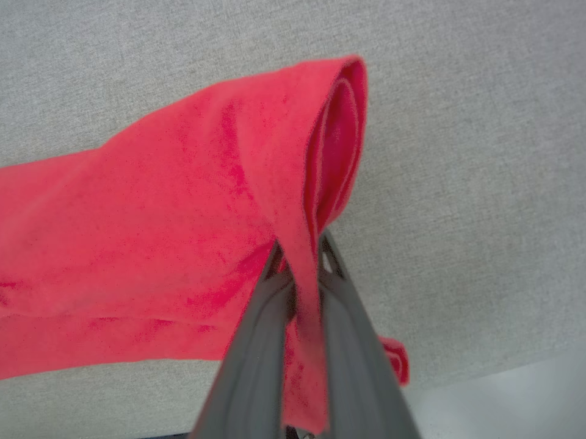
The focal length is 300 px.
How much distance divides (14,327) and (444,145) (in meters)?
0.319

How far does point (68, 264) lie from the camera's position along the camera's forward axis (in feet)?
0.606

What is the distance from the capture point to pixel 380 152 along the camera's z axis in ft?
0.582

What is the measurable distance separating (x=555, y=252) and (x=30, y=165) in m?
0.336

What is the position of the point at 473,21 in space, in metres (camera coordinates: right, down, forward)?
(0.108, -0.119, 0.172)

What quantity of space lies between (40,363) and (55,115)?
17.6cm

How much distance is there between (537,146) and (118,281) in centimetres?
25.9

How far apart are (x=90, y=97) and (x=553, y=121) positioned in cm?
29.1

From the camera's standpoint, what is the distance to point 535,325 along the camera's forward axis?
0.171 m

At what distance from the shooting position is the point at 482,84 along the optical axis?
6.72 inches

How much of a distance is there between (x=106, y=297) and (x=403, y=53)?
0.235 meters

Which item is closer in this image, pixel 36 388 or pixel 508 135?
pixel 508 135

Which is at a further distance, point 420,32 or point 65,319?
point 65,319

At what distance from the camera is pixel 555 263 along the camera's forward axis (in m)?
0.167

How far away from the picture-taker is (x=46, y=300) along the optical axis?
0.194 metres

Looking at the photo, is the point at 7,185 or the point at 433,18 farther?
the point at 7,185

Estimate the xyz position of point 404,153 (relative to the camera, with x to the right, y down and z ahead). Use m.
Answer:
(0.066, -0.040, 0.176)

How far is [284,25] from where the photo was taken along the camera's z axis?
18.4cm

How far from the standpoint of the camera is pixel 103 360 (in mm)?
205

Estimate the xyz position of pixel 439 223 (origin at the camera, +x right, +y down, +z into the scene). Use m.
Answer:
(0.087, 0.002, 0.175)

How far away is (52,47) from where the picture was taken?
0.676 feet
